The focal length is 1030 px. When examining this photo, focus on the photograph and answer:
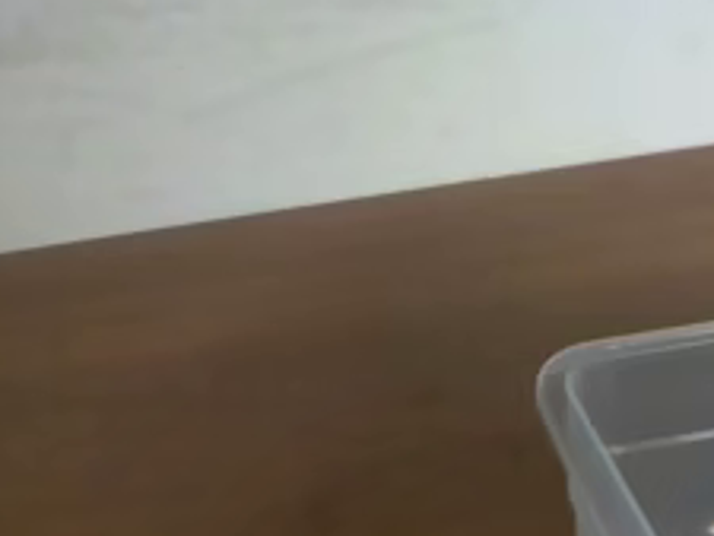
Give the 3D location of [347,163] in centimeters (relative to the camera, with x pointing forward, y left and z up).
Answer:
(62.2, 0.7, 6.2)

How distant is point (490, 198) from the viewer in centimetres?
61.4

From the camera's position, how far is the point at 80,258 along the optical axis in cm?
59.1

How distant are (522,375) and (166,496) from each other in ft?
0.52

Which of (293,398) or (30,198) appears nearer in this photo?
(293,398)

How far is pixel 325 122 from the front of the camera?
60.9 centimetres

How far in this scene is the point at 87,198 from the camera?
0.60 meters

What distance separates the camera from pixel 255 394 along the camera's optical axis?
44.8 centimetres

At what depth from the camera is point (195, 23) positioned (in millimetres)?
575

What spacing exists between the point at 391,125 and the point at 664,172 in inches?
6.41

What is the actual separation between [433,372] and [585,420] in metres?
0.21

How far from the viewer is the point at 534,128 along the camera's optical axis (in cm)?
63.0

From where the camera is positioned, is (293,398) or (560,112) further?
(560,112)

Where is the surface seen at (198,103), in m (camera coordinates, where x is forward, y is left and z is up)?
(0.592, 0.091, 0.094)

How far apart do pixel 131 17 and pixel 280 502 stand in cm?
30.7

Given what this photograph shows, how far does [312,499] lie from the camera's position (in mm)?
381

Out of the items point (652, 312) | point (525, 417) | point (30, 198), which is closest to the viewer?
point (525, 417)

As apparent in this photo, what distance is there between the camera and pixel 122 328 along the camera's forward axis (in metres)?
0.51

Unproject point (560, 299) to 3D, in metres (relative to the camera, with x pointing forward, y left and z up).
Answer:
(0.498, -0.096, -0.016)

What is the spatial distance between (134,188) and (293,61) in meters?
0.12

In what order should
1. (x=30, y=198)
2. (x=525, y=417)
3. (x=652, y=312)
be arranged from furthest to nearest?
(x=30, y=198) → (x=652, y=312) → (x=525, y=417)

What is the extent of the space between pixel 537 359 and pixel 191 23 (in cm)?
27.2
